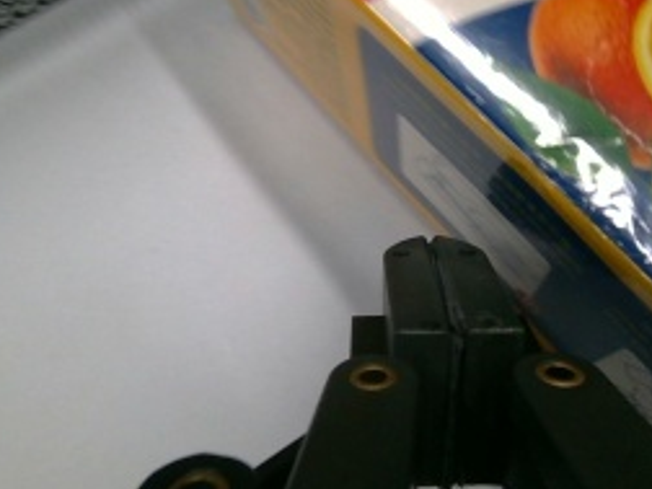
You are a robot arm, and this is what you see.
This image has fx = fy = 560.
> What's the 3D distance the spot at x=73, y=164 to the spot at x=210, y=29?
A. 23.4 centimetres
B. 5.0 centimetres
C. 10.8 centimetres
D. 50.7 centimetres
B
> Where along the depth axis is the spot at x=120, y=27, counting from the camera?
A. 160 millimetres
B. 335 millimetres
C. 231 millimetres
A
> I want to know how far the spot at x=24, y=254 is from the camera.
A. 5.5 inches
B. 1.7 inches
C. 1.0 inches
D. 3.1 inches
A
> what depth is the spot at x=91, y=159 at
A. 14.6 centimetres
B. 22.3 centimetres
A
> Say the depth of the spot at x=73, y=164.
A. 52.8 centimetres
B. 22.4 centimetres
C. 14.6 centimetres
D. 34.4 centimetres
C
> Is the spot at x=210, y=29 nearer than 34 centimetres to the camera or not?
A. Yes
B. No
A
